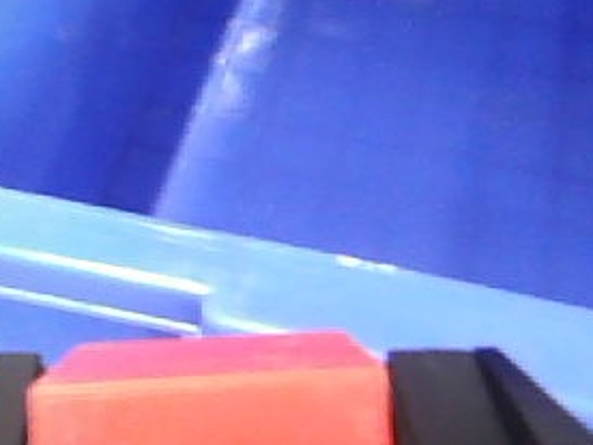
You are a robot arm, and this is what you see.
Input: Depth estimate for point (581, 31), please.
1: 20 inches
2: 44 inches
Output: 1
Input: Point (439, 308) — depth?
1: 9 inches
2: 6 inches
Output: 1
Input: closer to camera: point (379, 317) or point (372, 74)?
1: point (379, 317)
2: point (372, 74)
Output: 1
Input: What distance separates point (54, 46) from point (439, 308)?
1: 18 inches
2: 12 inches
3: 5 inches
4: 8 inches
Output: 4
